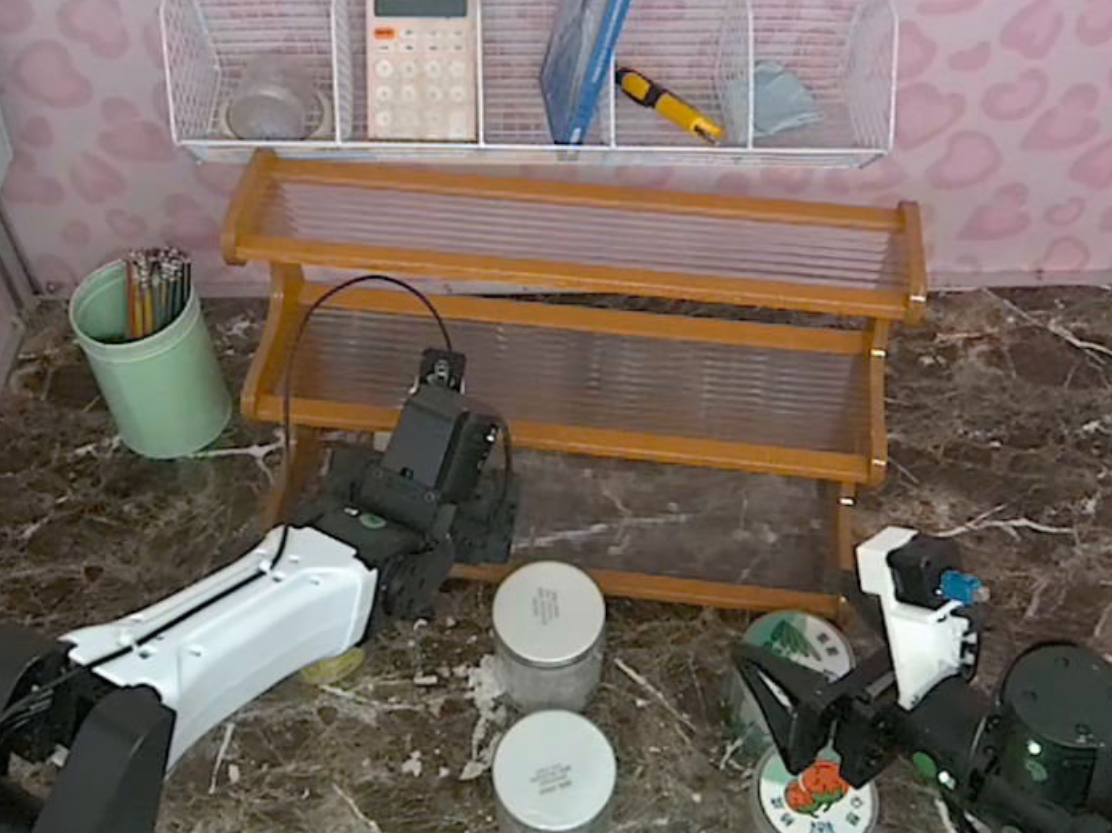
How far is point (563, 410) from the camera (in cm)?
116.0
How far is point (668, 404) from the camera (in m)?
1.141
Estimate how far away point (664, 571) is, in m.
1.023
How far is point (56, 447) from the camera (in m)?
1.113
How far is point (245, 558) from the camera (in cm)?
61.9
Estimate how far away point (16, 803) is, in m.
0.499
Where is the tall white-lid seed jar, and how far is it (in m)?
(550, 615), 0.881 m
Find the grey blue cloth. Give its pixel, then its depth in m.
(781, 103), 1.025 m
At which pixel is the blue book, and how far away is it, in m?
(592, 23), 0.888 m
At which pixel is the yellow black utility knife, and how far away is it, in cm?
(633, 82), 100.0 cm
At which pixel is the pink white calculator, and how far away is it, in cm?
(422, 42), 95.6 cm
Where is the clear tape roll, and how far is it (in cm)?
(265, 111), 98.0 cm
